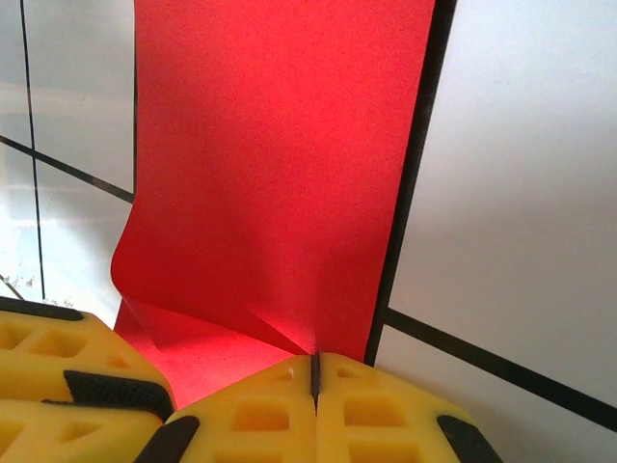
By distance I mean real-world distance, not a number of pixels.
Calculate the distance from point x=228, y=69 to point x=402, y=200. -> 2.3 inches.
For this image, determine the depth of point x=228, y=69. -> 3.9 inches.
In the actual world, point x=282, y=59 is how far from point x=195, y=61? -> 1.3 inches.
